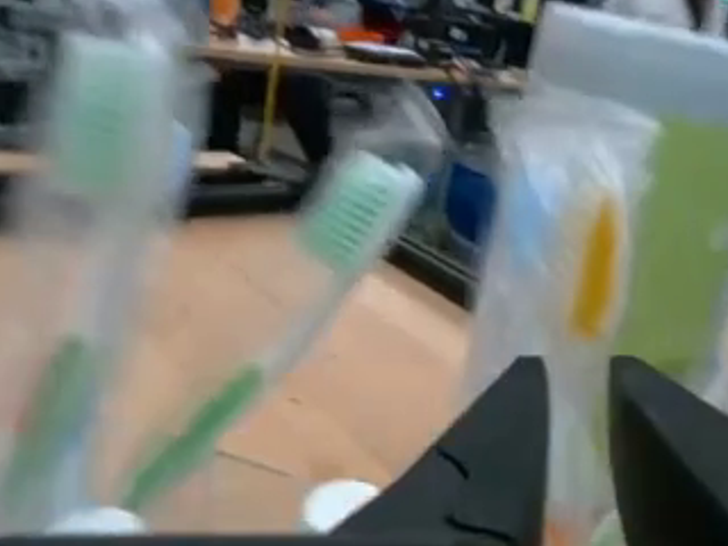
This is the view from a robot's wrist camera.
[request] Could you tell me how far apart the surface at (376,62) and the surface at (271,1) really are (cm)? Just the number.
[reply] 41.4
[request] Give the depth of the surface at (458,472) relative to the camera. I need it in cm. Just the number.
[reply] 6.9
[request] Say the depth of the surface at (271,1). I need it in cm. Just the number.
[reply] 248.2
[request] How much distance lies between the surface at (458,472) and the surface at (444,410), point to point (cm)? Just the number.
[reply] 32.7
